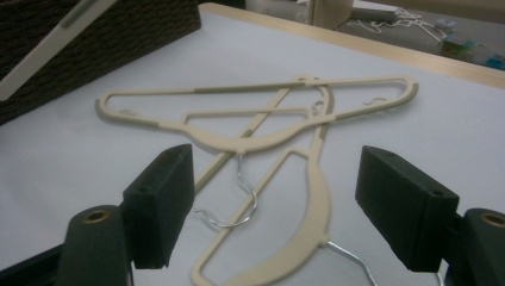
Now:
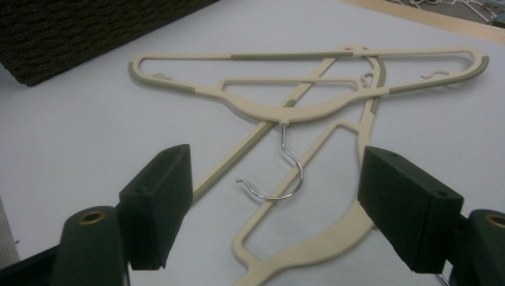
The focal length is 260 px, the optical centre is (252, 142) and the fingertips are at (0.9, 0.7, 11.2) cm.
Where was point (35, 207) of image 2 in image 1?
out of view
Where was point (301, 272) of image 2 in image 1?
out of view
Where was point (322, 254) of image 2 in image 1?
[273, 275]
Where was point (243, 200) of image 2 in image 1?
[202, 229]
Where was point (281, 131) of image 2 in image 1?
[238, 161]
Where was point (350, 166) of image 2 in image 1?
[301, 190]
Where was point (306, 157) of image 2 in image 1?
[261, 184]
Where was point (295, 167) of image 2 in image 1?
[250, 194]
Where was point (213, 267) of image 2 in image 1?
out of view
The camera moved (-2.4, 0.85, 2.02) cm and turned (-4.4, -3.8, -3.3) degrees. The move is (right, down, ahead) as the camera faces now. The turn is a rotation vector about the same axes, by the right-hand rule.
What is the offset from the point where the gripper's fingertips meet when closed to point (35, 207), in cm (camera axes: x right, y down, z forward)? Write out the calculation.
In image 1: out of view, so can't triangulate
Estimated depth: about 21.3 cm
Right of the camera: about -18.0 cm
Down from the camera: about 5.4 cm
From the fingertips = (right, down, depth) - fingertips = (-18.0, 5.4, 21.3) - (0.9, 0.7, 11.2) = (-18.9, 4.7, 10.1) cm
Is that point where the fingertips would close? no
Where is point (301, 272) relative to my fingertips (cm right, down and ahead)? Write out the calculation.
In image 1: out of view, so can't triangulate
Estimated depth: about 16.4 cm
Right of the camera = (x - centre x) * depth / focal length = (301 - 252) * 16.4 / 260 = 3.1 cm
Down from the camera = (y - centre y) * depth / focal length = (272 - 142) * 16.4 / 260 = 8.2 cm
From the fingertips = (right, down, depth) - fingertips = (3.1, 8.2, 16.4) - (0.9, 0.7, 11.2) = (2.2, 7.5, 5.2) cm
Is that point where the fingertips would close? no
